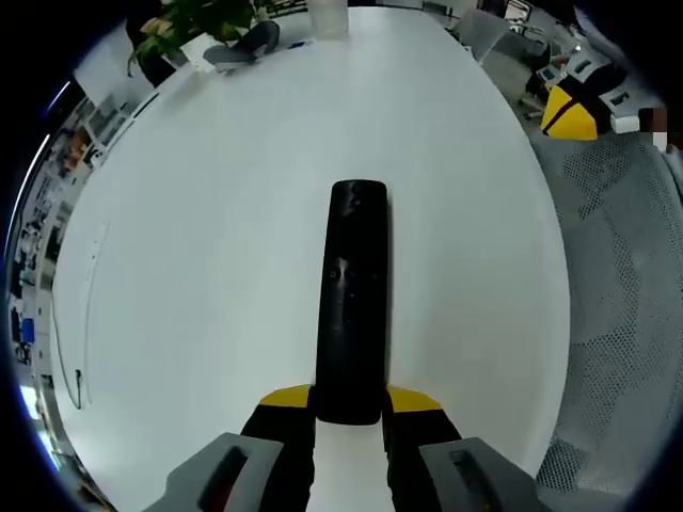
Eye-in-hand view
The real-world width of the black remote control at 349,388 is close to 3.5cm.
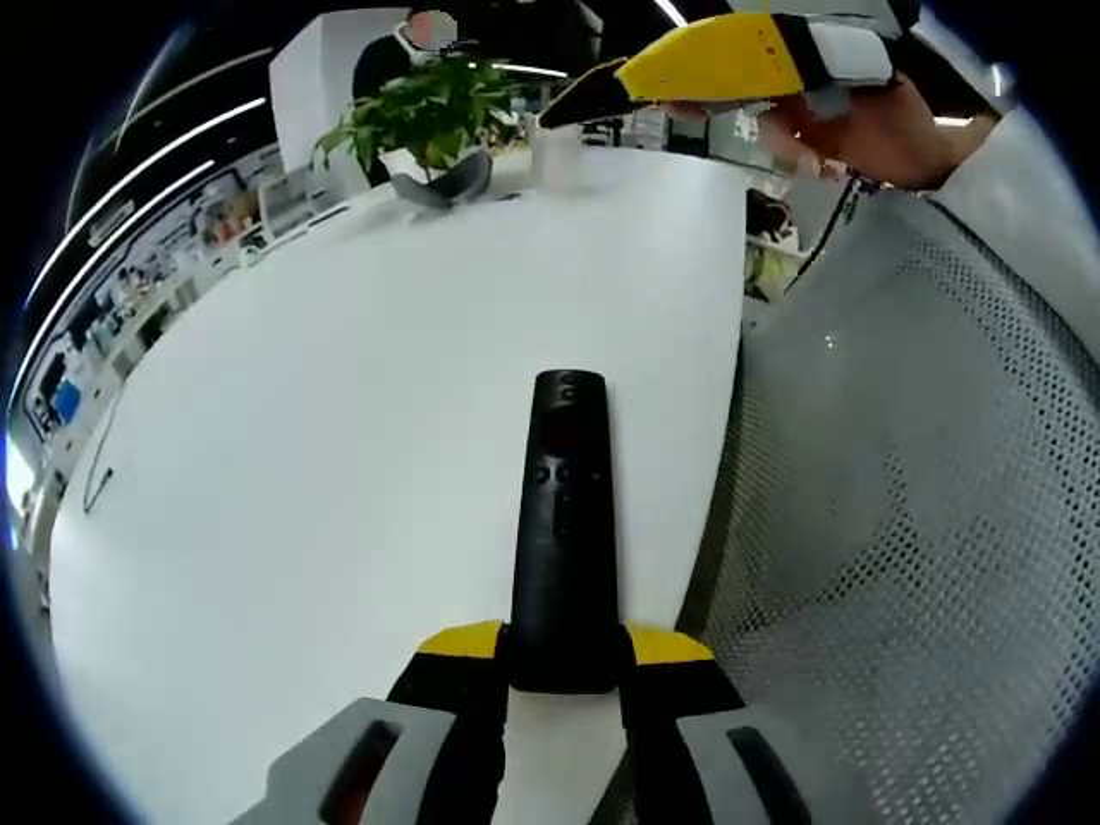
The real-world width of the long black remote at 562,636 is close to 3.4cm.
